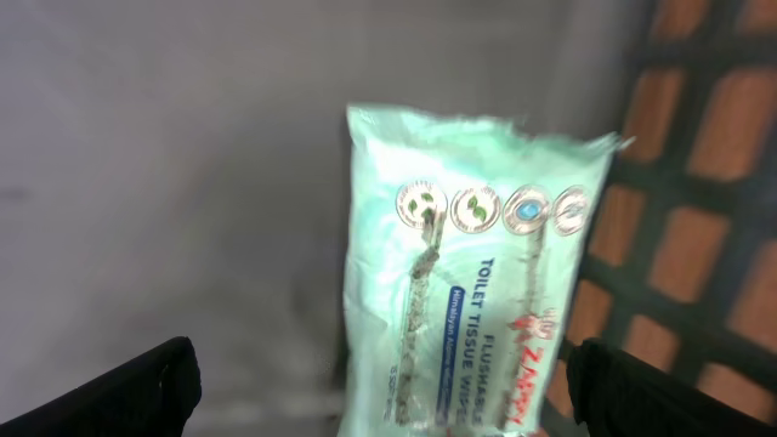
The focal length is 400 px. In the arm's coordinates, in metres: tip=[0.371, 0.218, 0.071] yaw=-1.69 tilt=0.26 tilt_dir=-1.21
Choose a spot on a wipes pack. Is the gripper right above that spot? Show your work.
Wipes pack: at (468, 267)
Spot straight below the gripper: (364, 298)
Error right in the picture ≈ 0.032 m
Error up in the picture ≈ 0.009 m
Picture right, in the arm's axes = (cos(yaw), sin(yaw)) = (cos(-1.69), sin(-1.69)) = (-0.119, -0.993)
Picture up, in the arm's axes = (-sin(yaw), cos(yaw)) = (0.993, -0.119)
Move = error right × picture right + error up × picture up = 0.032 × (-0.119, -0.993) + 0.009 × (0.993, -0.119) = (0.005, -0.033) m
Target = tip + move = (0.371, 0.218) + (0.005, -0.033) = (0.376, 0.185) m
Length of the move = √(0.005² + (-0.033)²) = 0.033 m
Lined up (within 0.02 m)? 0.033 ≥ 0.02, so no
